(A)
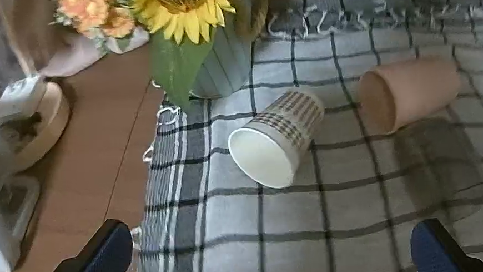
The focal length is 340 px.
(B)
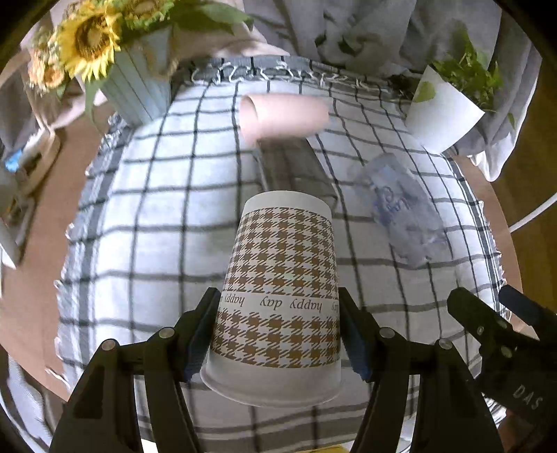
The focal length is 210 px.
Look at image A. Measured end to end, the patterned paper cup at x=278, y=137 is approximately four inches.
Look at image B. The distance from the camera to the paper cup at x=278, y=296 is three inches.
